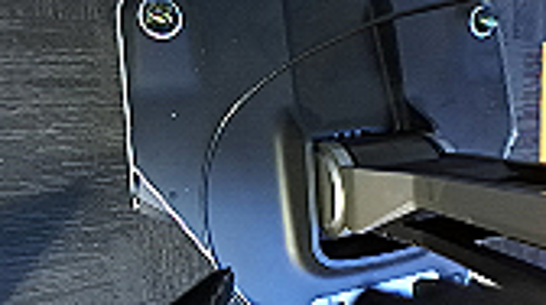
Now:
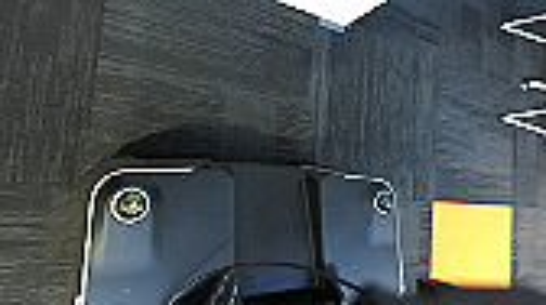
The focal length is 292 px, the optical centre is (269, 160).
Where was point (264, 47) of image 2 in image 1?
out of view
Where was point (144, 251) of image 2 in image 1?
[185, 73]
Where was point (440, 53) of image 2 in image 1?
out of view
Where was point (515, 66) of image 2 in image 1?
out of view
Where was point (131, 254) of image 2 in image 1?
[171, 75]
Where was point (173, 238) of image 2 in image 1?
[216, 60]
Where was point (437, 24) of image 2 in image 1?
out of view
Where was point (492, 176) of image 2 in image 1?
out of view
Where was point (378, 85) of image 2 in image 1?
out of view
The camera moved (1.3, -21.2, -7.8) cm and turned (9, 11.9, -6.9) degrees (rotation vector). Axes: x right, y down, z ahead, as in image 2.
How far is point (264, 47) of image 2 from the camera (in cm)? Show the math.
Same point in image 1: out of view, so can't triangulate
Depth ≈ 86.0 cm
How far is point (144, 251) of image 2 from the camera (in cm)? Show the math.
Same point in image 1: (185, 73)
Lens distortion: small
Without the rotation = (185, 73) rotated by (-9, -11.9, 6.9) degrees = (128, 103)
Disparity in y = 103 − 251 = -148 px
Pixels from centre = 103 − 160 = -57 px
Depth = (focal length × move down − pixels from centre × move ahead) ÷ disparity = (292 × (-21.2) − (-57) × (-7.8)) ÷ (-148) = (-6190.4 − 444.6) ÷ (-148) = -6635 ÷ (-148) = 44.8 cm
